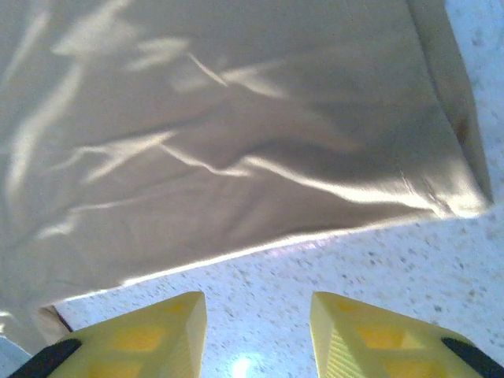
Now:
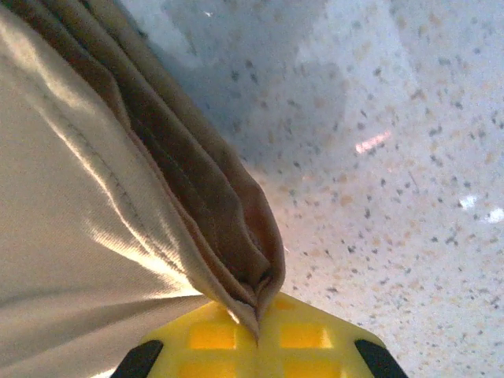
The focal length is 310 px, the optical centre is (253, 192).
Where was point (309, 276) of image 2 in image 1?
out of view
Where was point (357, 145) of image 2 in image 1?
out of view
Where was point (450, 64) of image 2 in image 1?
out of view
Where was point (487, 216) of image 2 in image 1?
out of view
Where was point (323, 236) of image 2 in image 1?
out of view
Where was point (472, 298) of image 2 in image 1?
out of view
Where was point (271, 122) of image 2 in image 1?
out of view
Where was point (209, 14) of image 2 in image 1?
out of view
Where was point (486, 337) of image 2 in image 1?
out of view
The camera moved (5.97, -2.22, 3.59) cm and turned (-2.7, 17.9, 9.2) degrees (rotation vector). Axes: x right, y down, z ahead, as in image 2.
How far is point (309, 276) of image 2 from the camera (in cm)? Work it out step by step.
In image 1: out of view, so can't triangulate
Estimated depth ≈ 12.4 cm
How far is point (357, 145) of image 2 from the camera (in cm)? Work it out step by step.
In image 1: out of view, so can't triangulate
Estimated depth ≈ 9.5 cm
